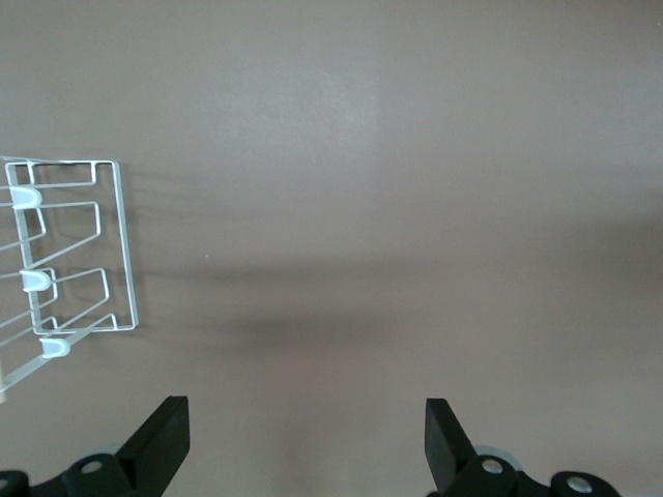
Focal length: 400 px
(1) If you measured straight from the point at (x=31, y=454) to the point at (x=343, y=187) with a ruler, what would you get (centimetres)?
Solution: approximately 58.9 cm
(2) How far into the scene is the point at (x=614, y=202), counting from the camera (centimetres)?
Solution: approximately 54.6 cm
(3) Can you measure the point at (x=614, y=202) to the point at (x=213, y=340) (centimetres)?
Solution: approximately 58.4 cm
(4) From the camera, how far is the point at (x=213, y=340) (centimetres)?
Solution: approximately 55.6 cm
(5) Tell me how far into the scene the point at (x=31, y=454) sits, measured from the camera. Give it in centimetres.
Solution: approximately 57.8 cm
(6) Guess how far the point at (x=359, y=198) is from the lens. Give it in centimetres.
Solution: approximately 52.5 cm
(7) Tell me the distance from the viewpoint to the point at (x=276, y=289). Give it in centimetres.
Solution: approximately 54.5 cm
